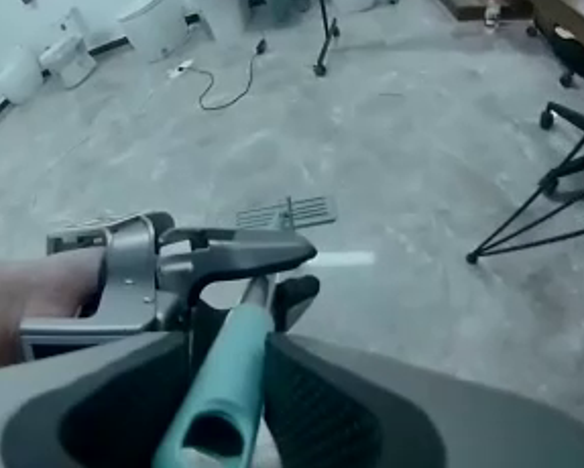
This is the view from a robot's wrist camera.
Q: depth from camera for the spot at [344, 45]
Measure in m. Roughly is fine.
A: 1.68 meters
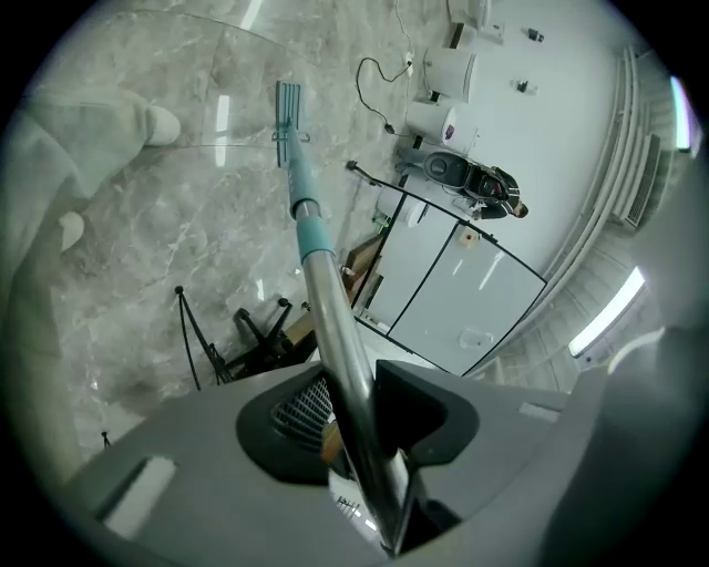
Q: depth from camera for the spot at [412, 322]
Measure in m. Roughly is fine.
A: 1.48 meters
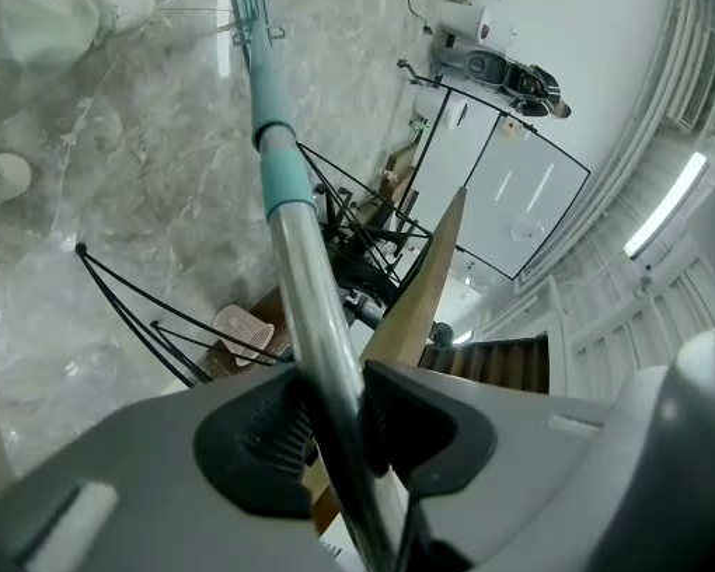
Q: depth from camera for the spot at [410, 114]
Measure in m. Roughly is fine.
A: 1.92 meters
